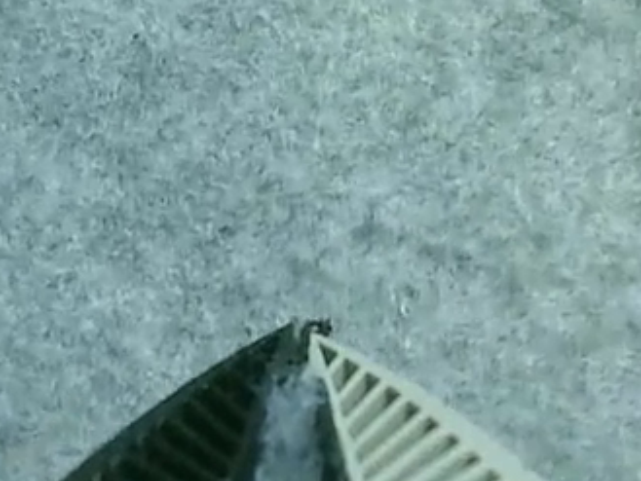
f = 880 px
### Estimate the camera's range to the spot at pixel (20, 242).
6.8 inches

### From where this photo was taken, how far away is the spot at pixel (464, 100)?
6.7 inches

### How much extra depth does the spot at pixel (336, 20) have over the spot at pixel (184, 417)?
2.3 inches

### How much distance separates the camera from the spot at pixel (36, 246)?
6.8 inches

